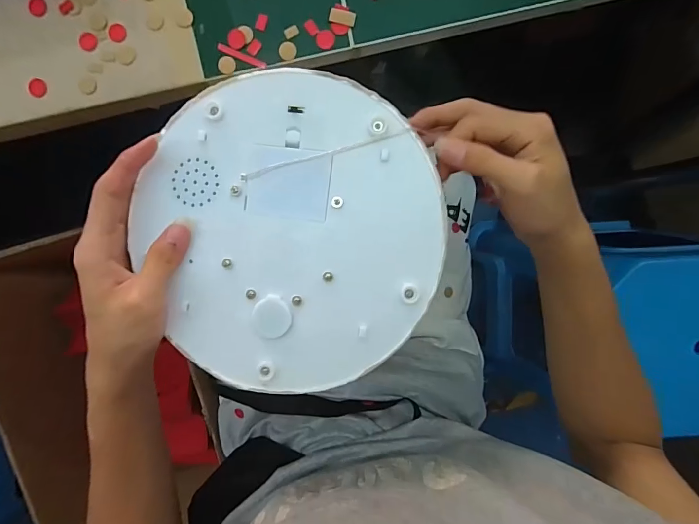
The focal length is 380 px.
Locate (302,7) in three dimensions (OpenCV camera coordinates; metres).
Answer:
(-0.037, -0.197, 0.297)

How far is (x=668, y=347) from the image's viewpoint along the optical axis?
80.0 cm

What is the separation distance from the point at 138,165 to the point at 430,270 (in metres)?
0.204

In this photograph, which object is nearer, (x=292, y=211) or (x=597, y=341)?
(x=292, y=211)

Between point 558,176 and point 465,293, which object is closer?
point 558,176

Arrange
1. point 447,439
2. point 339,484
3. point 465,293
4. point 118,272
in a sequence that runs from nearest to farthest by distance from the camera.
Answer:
1. point 118,272
2. point 339,484
3. point 447,439
4. point 465,293

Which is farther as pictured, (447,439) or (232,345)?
(447,439)

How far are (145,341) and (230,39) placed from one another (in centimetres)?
23.4

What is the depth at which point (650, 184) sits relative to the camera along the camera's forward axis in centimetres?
84.4

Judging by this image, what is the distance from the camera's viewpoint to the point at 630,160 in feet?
2.796

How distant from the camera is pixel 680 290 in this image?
0.743 meters

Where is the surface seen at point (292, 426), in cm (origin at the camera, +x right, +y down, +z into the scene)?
(-6.6, 18.8, 43.2)

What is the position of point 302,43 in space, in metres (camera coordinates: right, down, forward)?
(-0.037, -0.171, 0.300)

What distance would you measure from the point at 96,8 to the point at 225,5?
9.9 centimetres

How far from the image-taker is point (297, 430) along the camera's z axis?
430 millimetres

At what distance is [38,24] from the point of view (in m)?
0.291

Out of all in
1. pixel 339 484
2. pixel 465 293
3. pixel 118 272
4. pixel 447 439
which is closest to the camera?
pixel 118 272

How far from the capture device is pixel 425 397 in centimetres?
44.1

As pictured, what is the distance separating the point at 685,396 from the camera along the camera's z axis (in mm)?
792

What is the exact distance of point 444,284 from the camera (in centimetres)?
50.7

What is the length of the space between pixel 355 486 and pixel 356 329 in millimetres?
129

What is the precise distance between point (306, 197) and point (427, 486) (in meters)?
0.219

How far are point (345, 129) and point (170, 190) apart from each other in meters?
0.127
